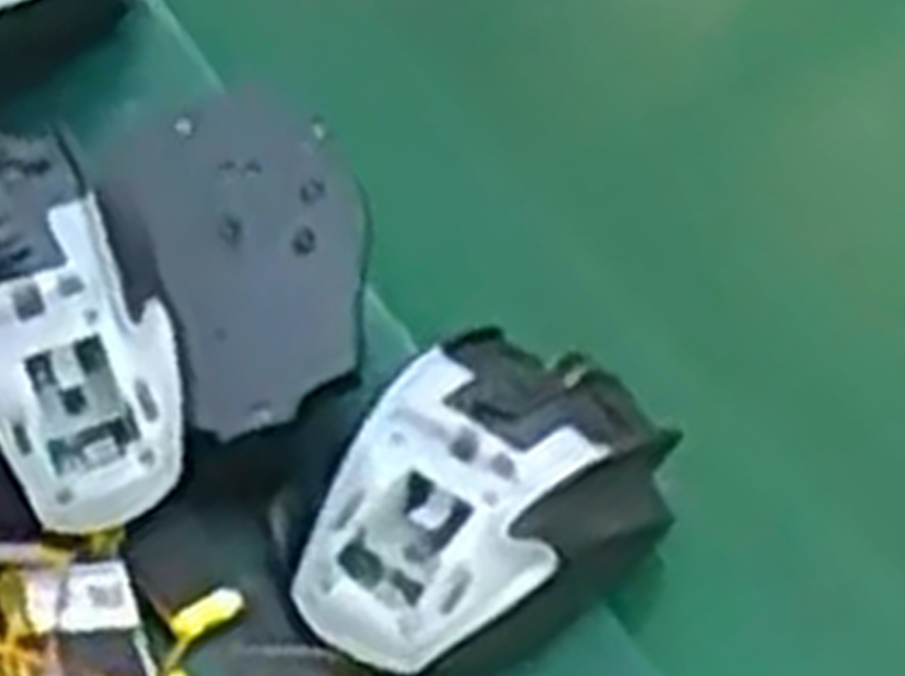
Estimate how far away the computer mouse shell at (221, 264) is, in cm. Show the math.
Edge pixels: (168, 109), (293, 424)
Real size ≈ 9.2 cm
Apparent size = √((293 − 168)² + (424 − 109)²) = 339 px
Focal length ≈ 2230 px
Distance from the camera = focal length × real size ÷ apparent size = 2230 × 9.2 ÷ 339 = 60.5 cm
